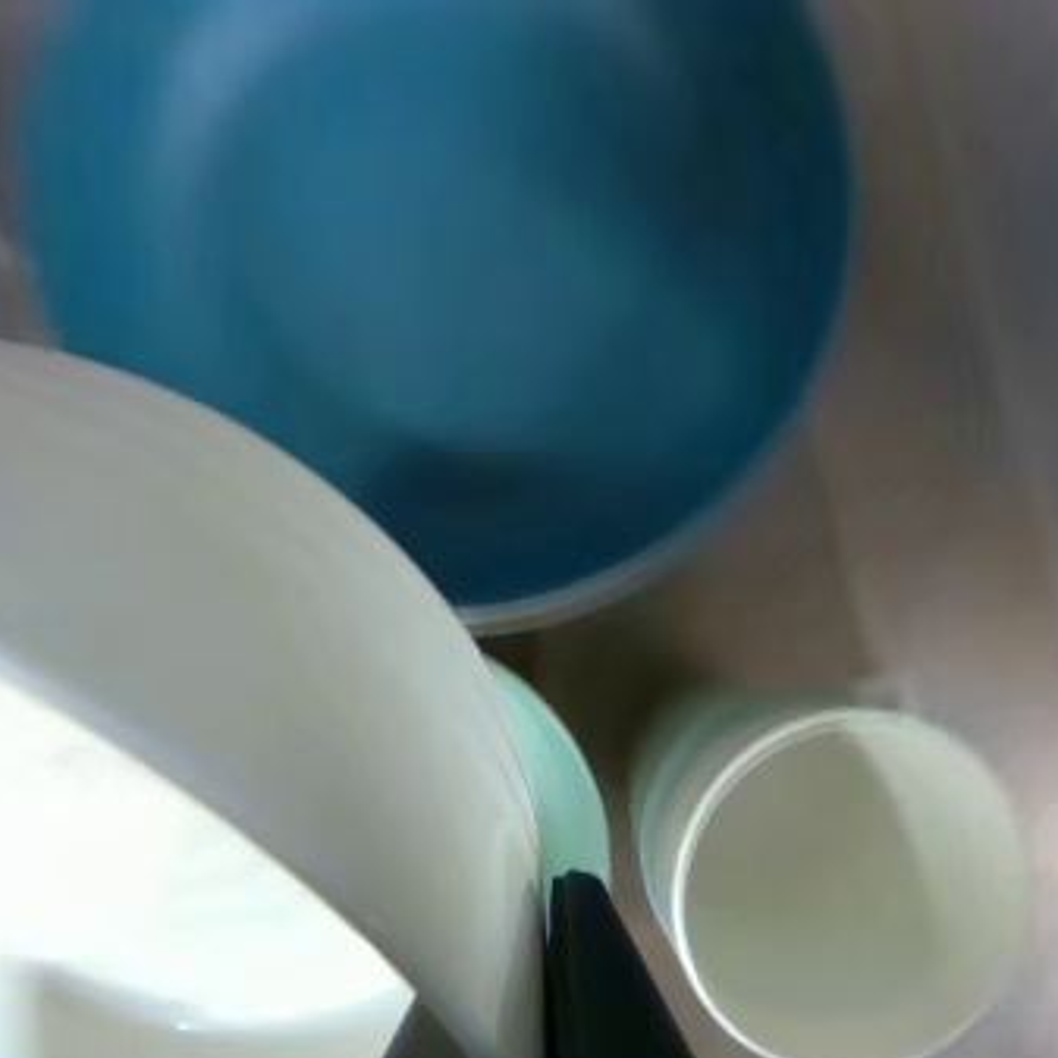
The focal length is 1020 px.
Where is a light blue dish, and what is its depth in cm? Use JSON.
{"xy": [444, 224], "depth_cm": 30.2}
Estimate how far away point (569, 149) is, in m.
0.302
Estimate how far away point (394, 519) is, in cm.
29.1
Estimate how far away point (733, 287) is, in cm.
29.0
